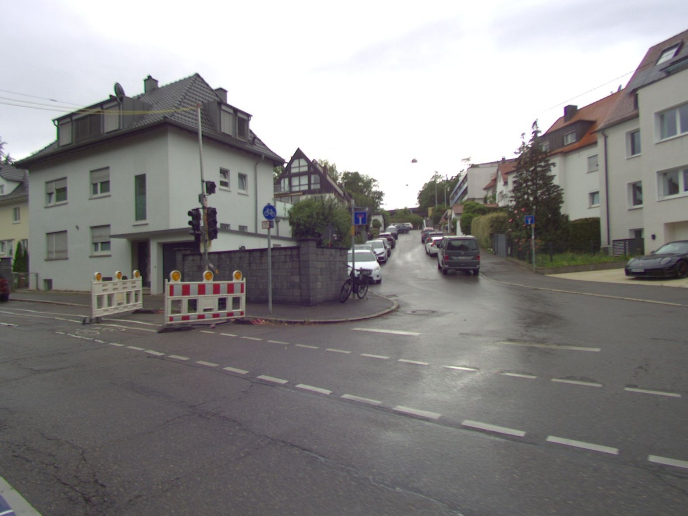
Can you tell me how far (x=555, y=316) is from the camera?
33.6 feet

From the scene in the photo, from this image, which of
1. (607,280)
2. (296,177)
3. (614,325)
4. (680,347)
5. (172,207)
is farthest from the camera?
(296,177)

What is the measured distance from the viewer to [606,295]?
1388 cm

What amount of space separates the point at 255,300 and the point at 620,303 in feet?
33.7

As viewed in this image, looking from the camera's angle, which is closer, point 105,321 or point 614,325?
point 614,325

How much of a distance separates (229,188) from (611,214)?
23.4m

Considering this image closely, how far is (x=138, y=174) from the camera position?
20.5m

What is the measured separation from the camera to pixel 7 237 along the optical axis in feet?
123

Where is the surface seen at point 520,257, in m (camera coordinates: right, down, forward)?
(10.61, -0.05, 27.19)

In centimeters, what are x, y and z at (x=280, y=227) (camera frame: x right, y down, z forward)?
(-403, -187, 2716)

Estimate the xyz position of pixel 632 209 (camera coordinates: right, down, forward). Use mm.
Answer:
(17050, -2802, 27217)

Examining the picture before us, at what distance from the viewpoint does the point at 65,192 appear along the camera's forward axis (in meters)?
27.1

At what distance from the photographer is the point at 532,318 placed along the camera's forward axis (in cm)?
997

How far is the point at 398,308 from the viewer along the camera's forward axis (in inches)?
496

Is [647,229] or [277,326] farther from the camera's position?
[647,229]

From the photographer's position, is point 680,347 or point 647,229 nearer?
point 680,347

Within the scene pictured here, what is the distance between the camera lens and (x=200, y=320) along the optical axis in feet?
33.0

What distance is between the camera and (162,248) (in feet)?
62.1

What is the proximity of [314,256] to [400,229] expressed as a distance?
66798mm

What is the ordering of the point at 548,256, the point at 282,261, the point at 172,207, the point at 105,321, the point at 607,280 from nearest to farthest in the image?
the point at 105,321 → the point at 282,261 → the point at 607,280 → the point at 172,207 → the point at 548,256

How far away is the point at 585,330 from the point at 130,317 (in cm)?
1147

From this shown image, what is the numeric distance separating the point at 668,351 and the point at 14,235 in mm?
45655

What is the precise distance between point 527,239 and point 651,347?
69.9 feet
